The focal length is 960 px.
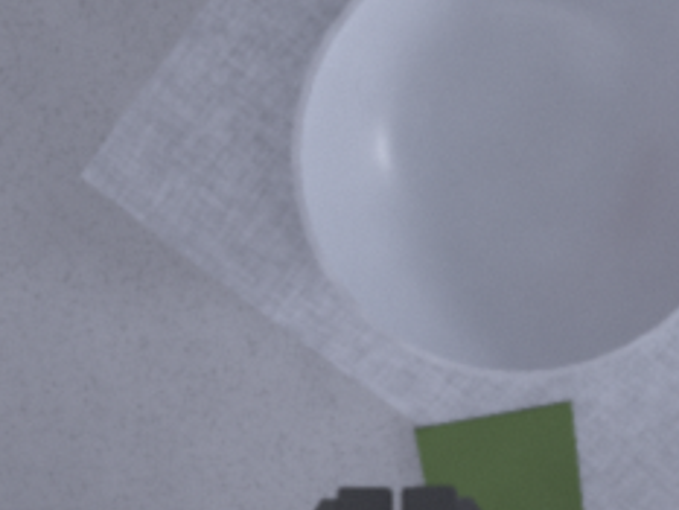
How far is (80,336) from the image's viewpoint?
1.295ft

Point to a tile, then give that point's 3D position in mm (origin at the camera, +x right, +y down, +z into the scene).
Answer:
(511, 467), at (74, 92, 405)

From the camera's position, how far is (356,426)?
1.326ft

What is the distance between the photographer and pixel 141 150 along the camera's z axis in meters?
0.37

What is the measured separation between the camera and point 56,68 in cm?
35.7

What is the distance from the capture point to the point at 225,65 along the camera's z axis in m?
0.35
